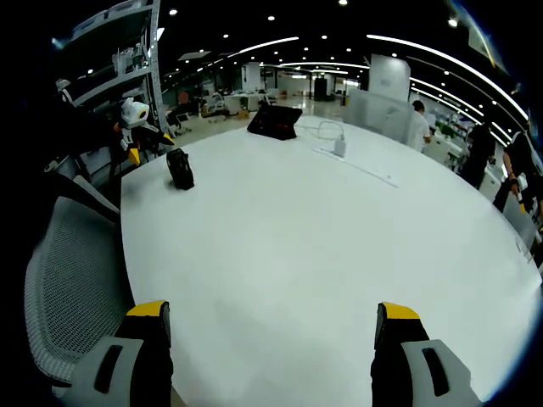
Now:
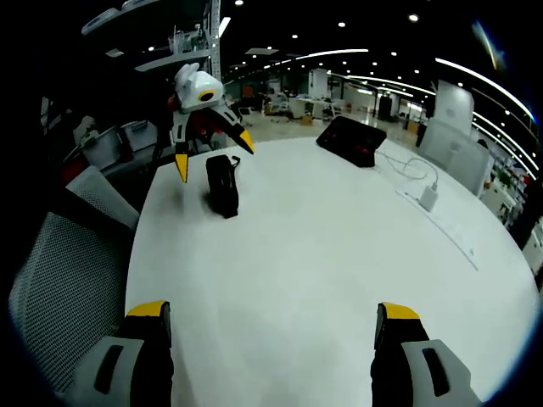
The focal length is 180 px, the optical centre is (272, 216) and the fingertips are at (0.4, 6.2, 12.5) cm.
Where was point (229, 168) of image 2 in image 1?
[183, 155]
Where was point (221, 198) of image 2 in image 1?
[181, 176]
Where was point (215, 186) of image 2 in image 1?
[174, 171]
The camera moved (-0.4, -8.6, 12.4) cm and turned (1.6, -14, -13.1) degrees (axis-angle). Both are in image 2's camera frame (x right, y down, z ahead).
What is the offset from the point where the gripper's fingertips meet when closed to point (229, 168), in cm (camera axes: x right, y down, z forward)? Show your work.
In image 1: (183, 155)
Lens distortion: too large to triangulate
Estimated depth ≈ 30.5 cm
Right of the camera ≈ -7.7 cm
Down from the camera ≈ -8.5 cm
From the fingertips = (right, down, depth) - fingertips = (-7.7, -8.5, 30.5) - (0.4, 6.2, 12.5) = (-8.1, -14.7, 18.0) cm
If I closed now, would that point be between the fingertips? no
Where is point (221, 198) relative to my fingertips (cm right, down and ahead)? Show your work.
In image 1: (181, 176)
Lens distortion: too large to triangulate
Estimated depth ≈ 29.2 cm
Right of the camera ≈ -8.5 cm
Down from the camera ≈ -2.9 cm
From the fingertips = (right, down, depth) - fingertips = (-8.5, -2.9, 29.2) - (0.4, 6.2, 12.5) = (-8.9, -9.1, 16.7) cm
If I closed now, would that point be between the fingertips? no
